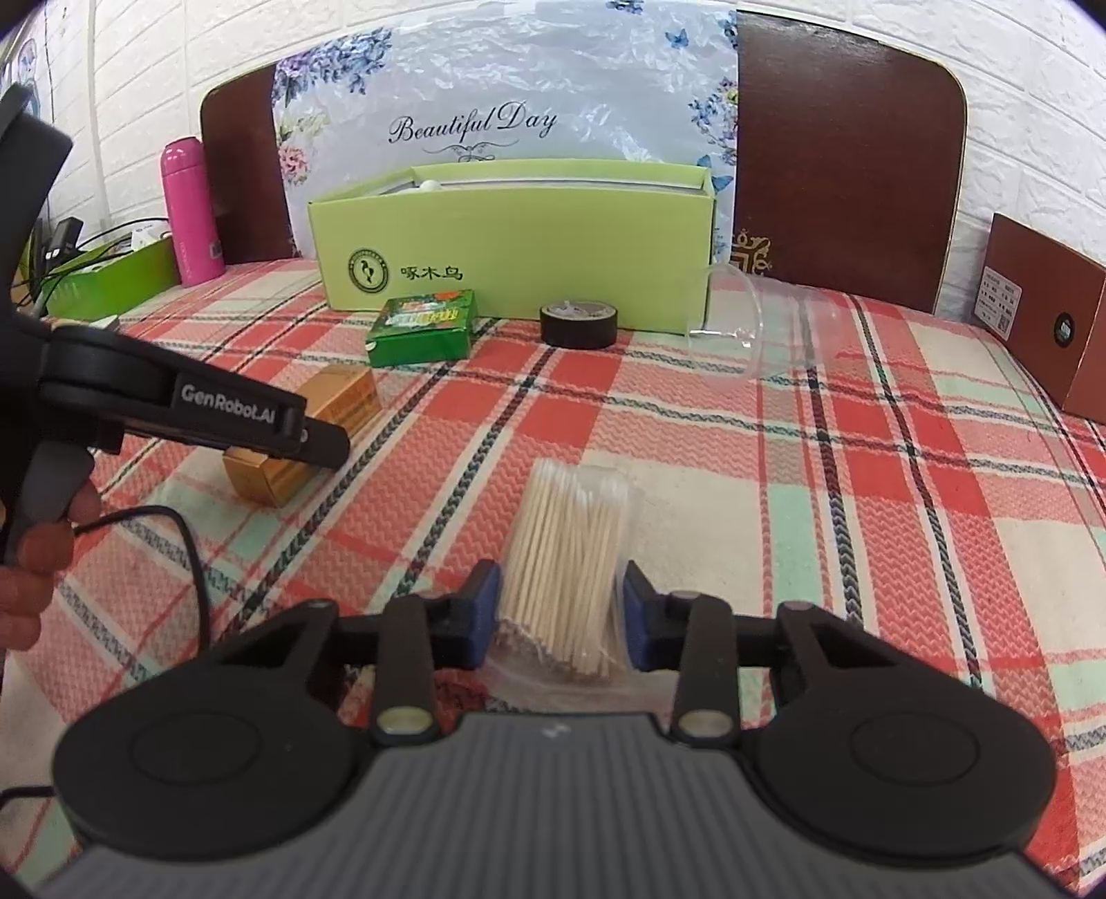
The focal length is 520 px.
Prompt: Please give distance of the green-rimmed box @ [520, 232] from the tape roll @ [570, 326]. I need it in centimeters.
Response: 6.6 cm

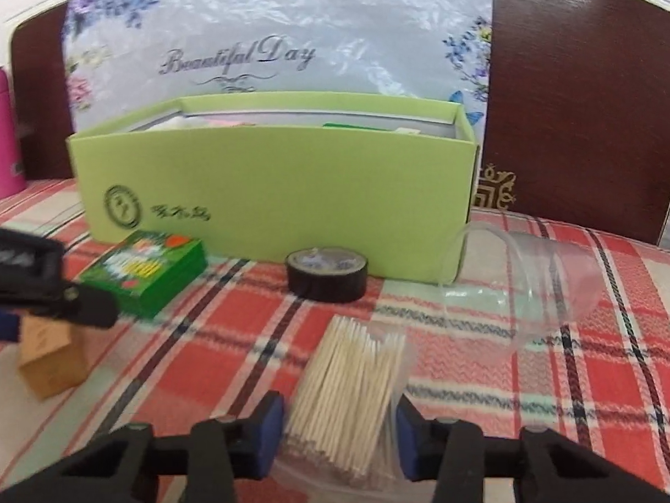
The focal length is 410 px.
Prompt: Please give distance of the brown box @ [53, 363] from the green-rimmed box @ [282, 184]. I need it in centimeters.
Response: 15.4 cm

